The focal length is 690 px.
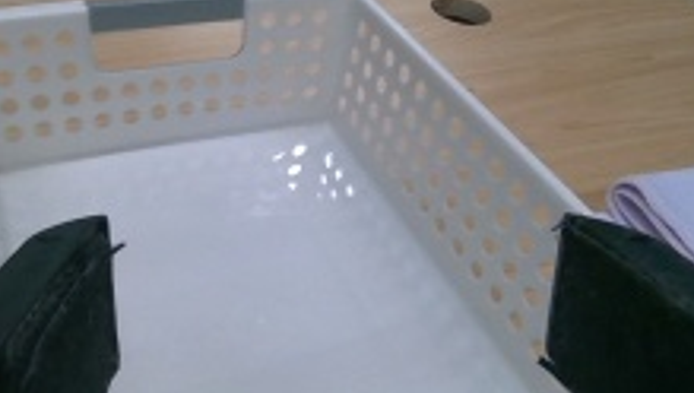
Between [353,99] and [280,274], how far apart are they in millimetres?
116

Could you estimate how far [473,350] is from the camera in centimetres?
30.8

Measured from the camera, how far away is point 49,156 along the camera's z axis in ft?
1.12

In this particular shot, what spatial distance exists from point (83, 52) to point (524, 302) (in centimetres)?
23.0

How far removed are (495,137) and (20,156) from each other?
229 millimetres

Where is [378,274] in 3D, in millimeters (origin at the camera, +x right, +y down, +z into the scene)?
(14, 37, 332)

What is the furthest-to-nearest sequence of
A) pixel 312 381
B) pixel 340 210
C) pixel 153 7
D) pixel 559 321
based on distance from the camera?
pixel 340 210 > pixel 153 7 > pixel 312 381 > pixel 559 321

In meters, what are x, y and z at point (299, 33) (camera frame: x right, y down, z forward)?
(-0.026, -0.087, 0.372)

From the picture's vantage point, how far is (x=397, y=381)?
28.8 centimetres

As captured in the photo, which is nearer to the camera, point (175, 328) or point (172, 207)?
point (175, 328)

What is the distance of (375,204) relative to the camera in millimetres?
369

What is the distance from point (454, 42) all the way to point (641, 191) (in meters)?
0.21

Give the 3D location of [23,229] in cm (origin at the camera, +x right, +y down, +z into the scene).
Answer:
(-15.2, 1.5, 30.7)

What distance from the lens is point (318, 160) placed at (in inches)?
15.24

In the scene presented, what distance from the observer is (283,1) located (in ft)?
1.17

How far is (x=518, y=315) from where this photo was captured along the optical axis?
11.67 inches

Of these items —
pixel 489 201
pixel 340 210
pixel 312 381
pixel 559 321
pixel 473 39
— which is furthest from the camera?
pixel 473 39

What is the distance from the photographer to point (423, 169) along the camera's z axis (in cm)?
34.1

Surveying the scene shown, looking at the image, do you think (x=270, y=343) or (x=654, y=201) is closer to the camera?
(x=270, y=343)

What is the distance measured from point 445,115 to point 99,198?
6.76 inches

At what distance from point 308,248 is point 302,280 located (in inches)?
0.85

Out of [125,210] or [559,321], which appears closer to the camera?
[559,321]

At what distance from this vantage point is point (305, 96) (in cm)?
39.8
